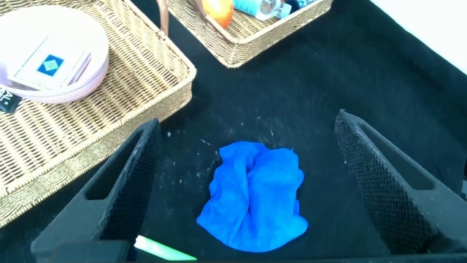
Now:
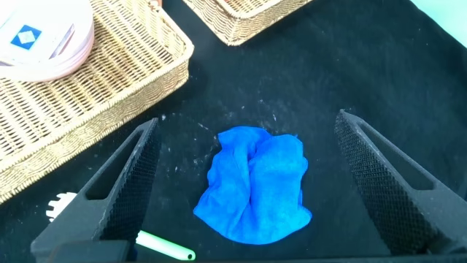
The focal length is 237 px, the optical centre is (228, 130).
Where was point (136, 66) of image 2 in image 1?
[144, 88]
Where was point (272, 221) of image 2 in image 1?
[270, 229]
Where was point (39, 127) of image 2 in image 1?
[58, 144]
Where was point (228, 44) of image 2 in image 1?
[227, 67]
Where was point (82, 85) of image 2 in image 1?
[96, 105]
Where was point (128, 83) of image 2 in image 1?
[137, 104]
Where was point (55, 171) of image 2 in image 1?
[71, 183]
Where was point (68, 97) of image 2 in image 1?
[83, 117]
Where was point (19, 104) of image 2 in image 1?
[40, 124]
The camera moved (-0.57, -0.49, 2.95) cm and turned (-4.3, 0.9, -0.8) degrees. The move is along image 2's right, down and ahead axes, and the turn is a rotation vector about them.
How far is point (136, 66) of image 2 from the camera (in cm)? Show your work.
Same point in image 1: (144, 88)
Lens distortion: small
Corrected for the turn = (144, 88) rotated by (4.3, -0.9, 0.8) degrees = (139, 68)
Shift in x = 139 - 136 = 3 px, too small to triangulate
Estimated depth ≈ 36.2 cm
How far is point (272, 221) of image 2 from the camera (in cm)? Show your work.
Same point in image 1: (270, 229)
Lens distortion: small
Corrected for the turn = (270, 229) rotated by (4.3, -0.9, 0.8) degrees = (264, 209)
Shift in y = 209 - 221 = -12 px
Pixels from centre = 209 - 130 = 79 px
Depth = (focal length × move down - pixels from centre × move ahead) / shift = (237 × (-0.49) - 79 × 2.95) / (-12) = (-116.13 - 233.05) / (-12) = -349.18 / (-12) = 29.1 cm
